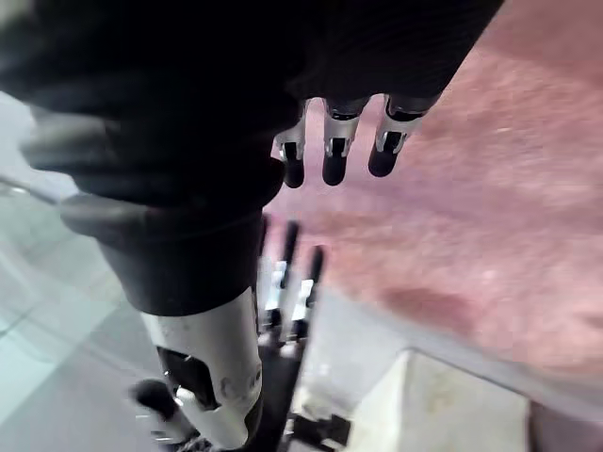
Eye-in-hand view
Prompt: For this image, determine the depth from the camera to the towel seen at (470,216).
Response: I'd say 24.9 centimeters.

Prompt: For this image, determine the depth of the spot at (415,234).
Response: I'd say 28.3 centimeters.

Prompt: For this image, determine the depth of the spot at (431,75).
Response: I'd say 6.6 centimeters.

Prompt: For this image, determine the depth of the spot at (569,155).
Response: I'd say 19.4 centimeters.

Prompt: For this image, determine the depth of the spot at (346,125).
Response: I'd say 14.5 centimeters.

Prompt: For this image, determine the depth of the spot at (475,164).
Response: I'd say 22.3 centimeters.

